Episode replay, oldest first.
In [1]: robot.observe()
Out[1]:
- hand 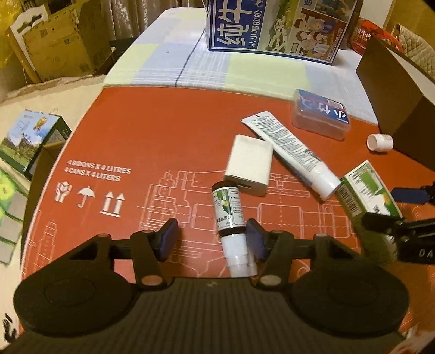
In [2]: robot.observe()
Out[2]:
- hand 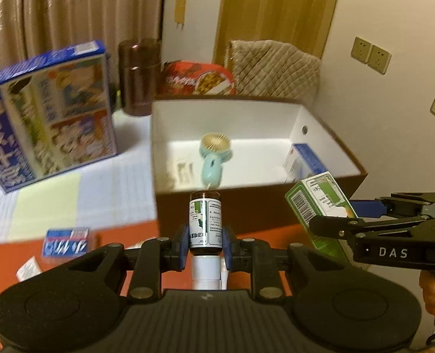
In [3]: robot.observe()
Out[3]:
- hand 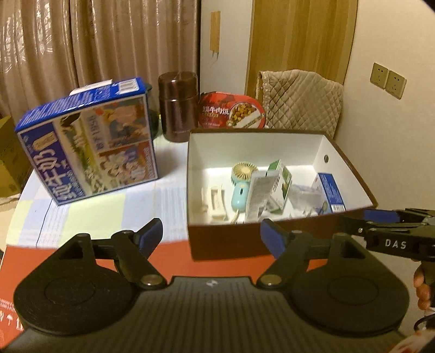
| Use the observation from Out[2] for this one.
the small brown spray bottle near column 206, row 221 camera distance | 13.9 cm. |
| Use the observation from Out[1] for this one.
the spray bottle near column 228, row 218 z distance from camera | 16.0 cm. |
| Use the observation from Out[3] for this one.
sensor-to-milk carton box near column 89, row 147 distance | 34.3 cm. |
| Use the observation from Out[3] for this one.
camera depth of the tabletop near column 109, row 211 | 39.7 cm. |
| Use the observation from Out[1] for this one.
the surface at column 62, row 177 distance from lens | 19.5 cm. |
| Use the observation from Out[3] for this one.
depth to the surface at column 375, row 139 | 63.4 cm. |
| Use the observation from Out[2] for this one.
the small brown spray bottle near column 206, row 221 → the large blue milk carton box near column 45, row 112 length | 33.0 cm. |
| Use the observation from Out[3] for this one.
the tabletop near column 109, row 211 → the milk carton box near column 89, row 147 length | 14.7 cm. |
